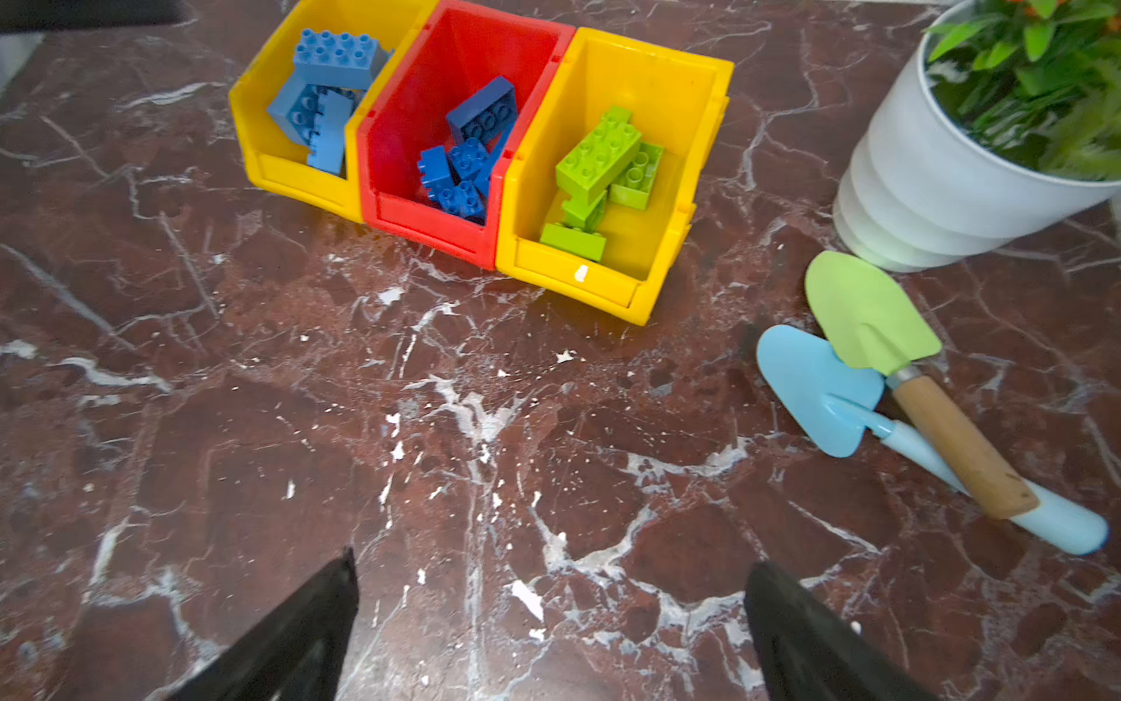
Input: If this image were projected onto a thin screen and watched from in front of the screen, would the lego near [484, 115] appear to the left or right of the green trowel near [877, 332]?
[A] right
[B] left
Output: B
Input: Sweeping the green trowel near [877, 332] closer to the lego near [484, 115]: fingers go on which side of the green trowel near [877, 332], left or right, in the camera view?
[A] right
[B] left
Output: A
